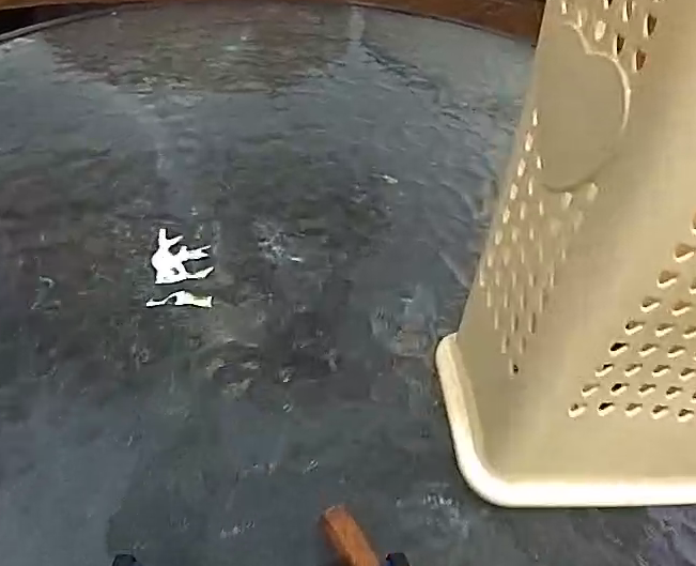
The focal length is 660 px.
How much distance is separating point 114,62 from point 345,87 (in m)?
0.136

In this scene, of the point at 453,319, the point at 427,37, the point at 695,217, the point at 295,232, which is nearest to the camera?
the point at 695,217

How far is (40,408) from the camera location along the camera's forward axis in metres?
0.167

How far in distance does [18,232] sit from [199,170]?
0.270 feet

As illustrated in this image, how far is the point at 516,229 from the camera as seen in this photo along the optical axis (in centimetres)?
16.4

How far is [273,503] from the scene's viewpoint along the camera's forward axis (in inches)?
6.26

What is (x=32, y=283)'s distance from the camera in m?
0.204

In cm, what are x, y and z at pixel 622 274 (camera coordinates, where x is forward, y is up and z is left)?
(12.1, 0.3, -5.4)

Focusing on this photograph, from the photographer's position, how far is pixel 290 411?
18.3 cm

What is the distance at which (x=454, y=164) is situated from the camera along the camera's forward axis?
0.322 m

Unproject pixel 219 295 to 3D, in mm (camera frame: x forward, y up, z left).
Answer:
(215, -4, 42)

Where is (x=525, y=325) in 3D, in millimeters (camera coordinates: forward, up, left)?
(155, -9, -43)

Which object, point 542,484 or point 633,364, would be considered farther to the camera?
point 542,484

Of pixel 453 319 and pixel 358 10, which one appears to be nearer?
pixel 453 319

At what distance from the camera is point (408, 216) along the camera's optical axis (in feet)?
0.903

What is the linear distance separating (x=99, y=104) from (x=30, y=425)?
0.671 ft

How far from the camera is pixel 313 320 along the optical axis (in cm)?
21.4

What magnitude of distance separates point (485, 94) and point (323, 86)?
0.111 meters

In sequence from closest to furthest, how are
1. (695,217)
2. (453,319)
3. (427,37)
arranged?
(695,217) → (453,319) → (427,37)

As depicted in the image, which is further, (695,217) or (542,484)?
(542,484)

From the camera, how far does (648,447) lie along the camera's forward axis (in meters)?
0.165

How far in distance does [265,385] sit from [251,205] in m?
0.095

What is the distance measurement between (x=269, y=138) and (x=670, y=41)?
0.760ft
